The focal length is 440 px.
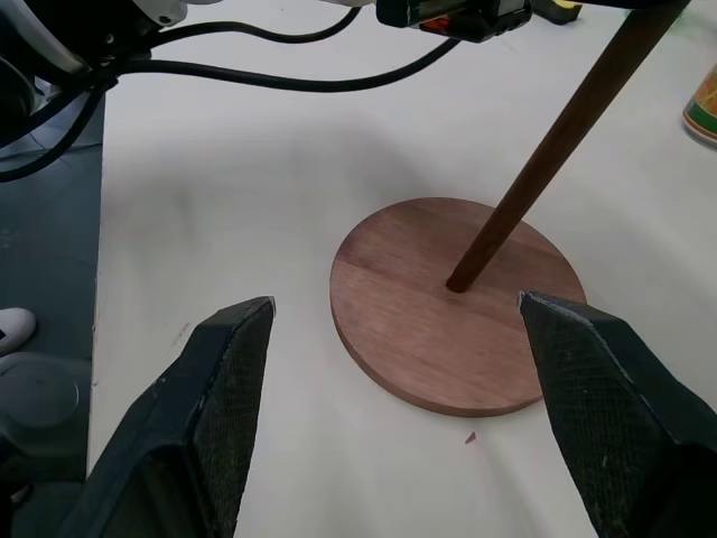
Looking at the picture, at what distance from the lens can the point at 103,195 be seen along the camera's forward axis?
286mm

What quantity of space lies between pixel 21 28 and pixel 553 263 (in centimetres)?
29.0

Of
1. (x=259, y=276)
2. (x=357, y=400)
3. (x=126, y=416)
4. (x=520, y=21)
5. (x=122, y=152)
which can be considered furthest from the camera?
(x=122, y=152)

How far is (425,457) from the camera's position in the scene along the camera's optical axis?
19.3 centimetres

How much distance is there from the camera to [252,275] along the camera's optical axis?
0.25 m

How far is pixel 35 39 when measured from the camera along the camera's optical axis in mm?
200

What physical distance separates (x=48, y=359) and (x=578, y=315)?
397 mm

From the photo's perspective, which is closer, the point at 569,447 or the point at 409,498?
the point at 569,447

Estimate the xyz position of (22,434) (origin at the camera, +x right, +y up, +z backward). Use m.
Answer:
(-0.235, -0.118, -0.312)

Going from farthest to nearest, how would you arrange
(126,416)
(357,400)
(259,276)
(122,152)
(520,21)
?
(122,152), (259,276), (357,400), (520,21), (126,416)

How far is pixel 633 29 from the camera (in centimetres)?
12.7

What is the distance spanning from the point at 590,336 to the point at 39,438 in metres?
0.38

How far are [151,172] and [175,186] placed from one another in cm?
2.4

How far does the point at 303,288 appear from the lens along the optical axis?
0.808 feet

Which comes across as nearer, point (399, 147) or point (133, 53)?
point (133, 53)

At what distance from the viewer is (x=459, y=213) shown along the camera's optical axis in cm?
27.4

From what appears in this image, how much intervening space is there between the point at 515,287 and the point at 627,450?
7.24 inches

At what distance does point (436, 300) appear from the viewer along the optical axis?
0.23 m

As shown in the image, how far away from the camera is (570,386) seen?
81 millimetres

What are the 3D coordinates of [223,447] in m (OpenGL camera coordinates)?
(-0.020, -0.028, -0.069)

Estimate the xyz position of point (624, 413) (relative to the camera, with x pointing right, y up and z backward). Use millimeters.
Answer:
(41, -22, -65)

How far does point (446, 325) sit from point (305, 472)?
0.10 meters

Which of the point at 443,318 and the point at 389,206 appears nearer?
the point at 443,318
